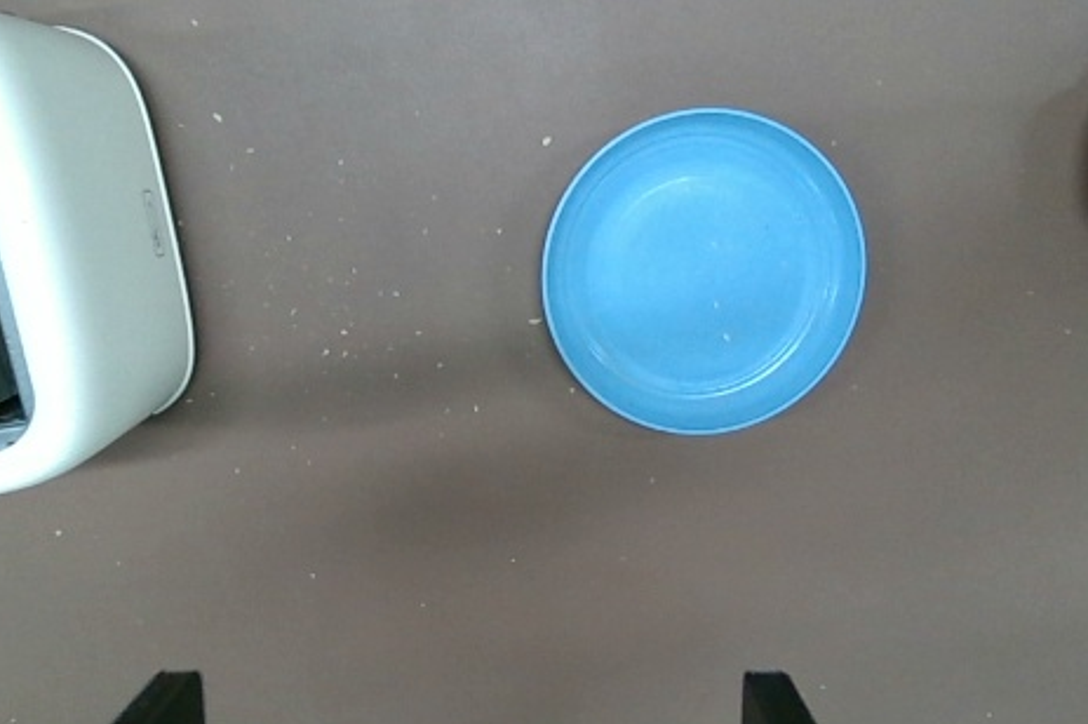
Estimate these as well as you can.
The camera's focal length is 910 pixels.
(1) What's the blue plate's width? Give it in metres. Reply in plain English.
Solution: Looks like 0.197 m.
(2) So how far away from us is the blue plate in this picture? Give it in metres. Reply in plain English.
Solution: Around 0.565 m.
